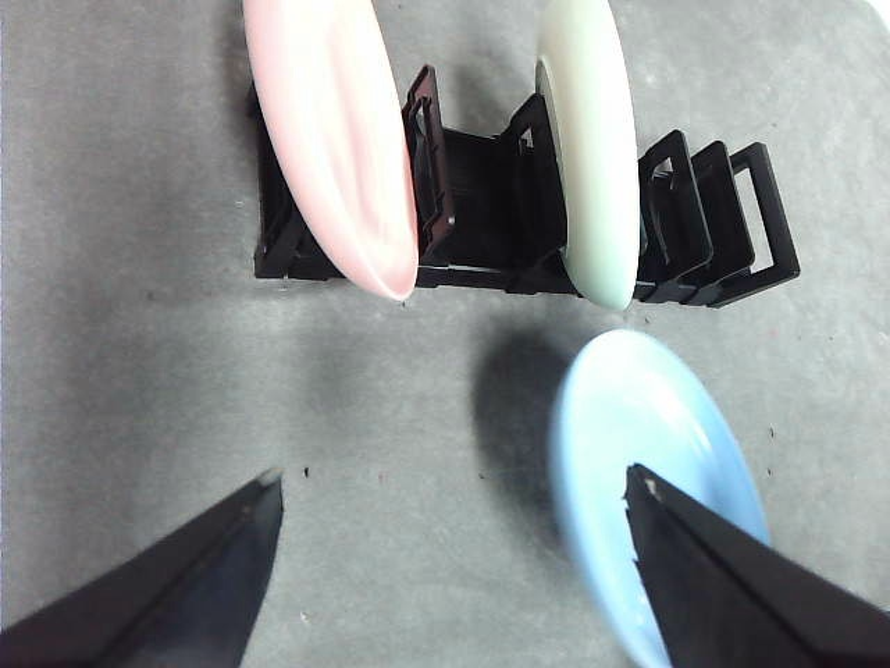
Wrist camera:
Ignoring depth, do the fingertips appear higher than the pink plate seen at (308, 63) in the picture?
no
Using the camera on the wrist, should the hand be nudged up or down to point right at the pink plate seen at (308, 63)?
up
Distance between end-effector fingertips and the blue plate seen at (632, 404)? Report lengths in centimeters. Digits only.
33.3
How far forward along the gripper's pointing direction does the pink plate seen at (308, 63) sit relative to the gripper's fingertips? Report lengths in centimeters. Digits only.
15.6
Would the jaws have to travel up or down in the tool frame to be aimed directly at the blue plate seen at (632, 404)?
down
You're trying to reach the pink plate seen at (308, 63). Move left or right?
left
